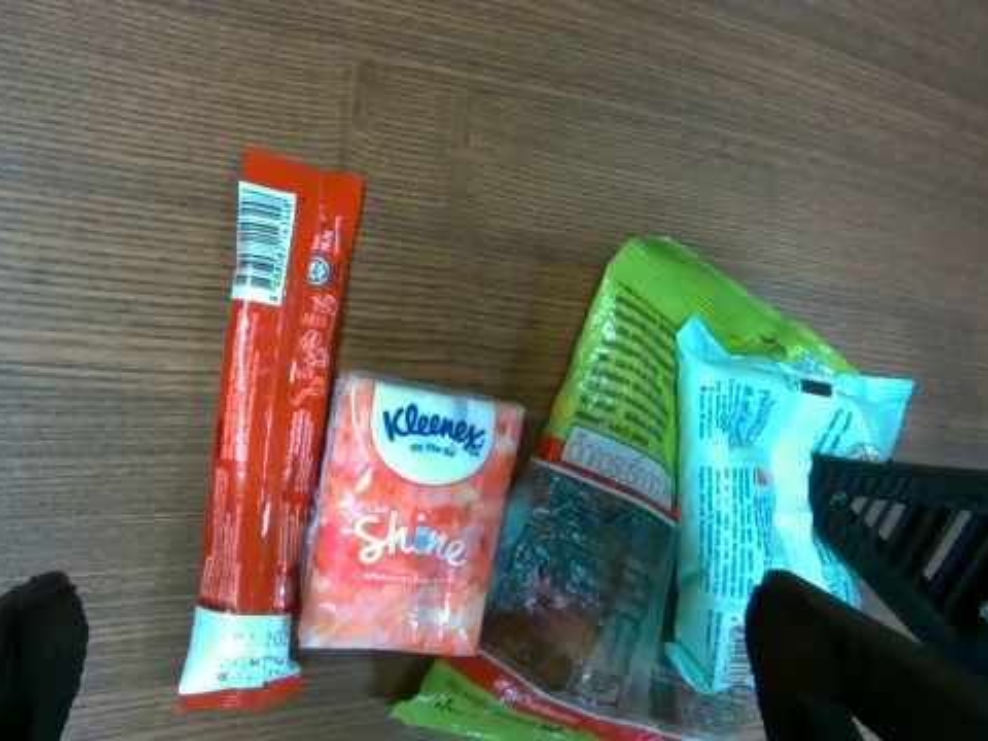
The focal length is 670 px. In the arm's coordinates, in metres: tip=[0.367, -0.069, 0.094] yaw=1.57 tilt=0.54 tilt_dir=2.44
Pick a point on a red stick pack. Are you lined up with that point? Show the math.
Red stick pack: at (301, 202)
Going straight down, the gripper lands at: (293, 477)
Gap right in the picture ≈ 0.004 m
Gap up in the picture ≈ 0.076 m
Picture right, in the arm's axes = (cos(yaw), sin(yaw)) = (cos(1.57), sin(1.57)) = (0.001, 1.000)
Picture up, in the arm's axes = (-sin(yaw), cos(yaw)) = (-1.000, 0.001)
Move = gap right × picture right + gap up × picture up = 0.004 × (0.001, 1.000) + 0.076 × (-1.000, 0.001) = (-0.076, 0.004) m
Target = tip + move = (0.367, -0.069) + (-0.076, 0.004) = (0.291, -0.065) m
Length of the move = √((-0.076)² + 0.004²) = 0.076 m
Lined up (within 0.02 m)? 0.076 ≥ 0.02, so no
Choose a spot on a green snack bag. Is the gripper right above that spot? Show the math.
Green snack bag: at (571, 676)
Going straight down, the gripper lands at: (293, 477)
Gap right in the picture ≈ 0.082 m
Gap up in the picture ≈ -0.065 m
Picture right, in the arm's axes = (cos(yaw), sin(yaw)) = (cos(1.57), sin(1.57)) = (0.001, 1.000)
Picture up, in the arm's axes = (-sin(yaw), cos(yaw)) = (-1.000, 0.001)
Move = gap right × picture right + gap up × picture up = 0.082 × (0.001, 1.000) + (-0.065) × (-1.000, 0.001) = (0.065, 0.082) m
Target = tip + move = (0.367, -0.069) + (0.065, 0.082) = (0.432, 0.013) m
Length of the move = √(0.065² + 0.082²) = 0.105 m
Lined up (within 0.02 m)? 0.105 ≥ 0.02, so no
